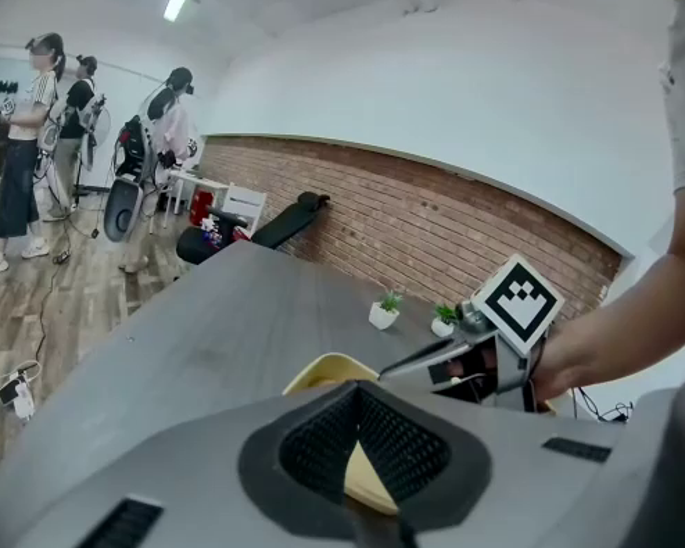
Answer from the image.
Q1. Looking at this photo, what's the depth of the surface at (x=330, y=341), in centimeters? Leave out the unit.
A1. 35.8

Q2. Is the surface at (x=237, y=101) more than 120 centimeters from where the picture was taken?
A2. Yes

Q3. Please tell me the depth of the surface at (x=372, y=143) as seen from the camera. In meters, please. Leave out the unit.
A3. 1.222

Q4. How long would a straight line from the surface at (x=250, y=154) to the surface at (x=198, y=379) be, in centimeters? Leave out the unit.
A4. 282.1

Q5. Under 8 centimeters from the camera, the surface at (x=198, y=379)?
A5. No

